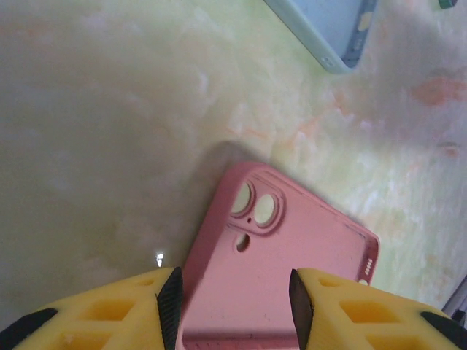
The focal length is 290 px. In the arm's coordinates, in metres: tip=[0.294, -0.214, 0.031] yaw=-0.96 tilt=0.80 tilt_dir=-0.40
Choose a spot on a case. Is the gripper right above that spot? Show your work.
Case: at (292, 248)
Where the gripper would land: (216, 254)
Offset right in the image ≈ 0.049 m
Offset up in the image ≈ -0.011 m (as if seen from straight overhead; perspective puts the point's pixel above the landing spot)
Image right, in the arm's axes = (cos(yaw), sin(yaw)) = (cos(-0.96), sin(-0.96)) = (0.574, -0.819)
Image up, in the arm's axes = (-sin(yaw), cos(yaw)) = (0.819, 0.574)
Move = offset right · image right + offset up · image up = 0.049 · (0.574, -0.819) + (-0.011) · (0.819, 0.574) = (0.019, -0.046) m
Target = tip + move = (0.294, -0.214) + (0.019, -0.046) = (0.313, -0.260) m
Distance to move = √(0.019² + (-0.046)²) = 0.050 m
Lined up (within 0.02 m)? 0.050 ≥ 0.02, so no
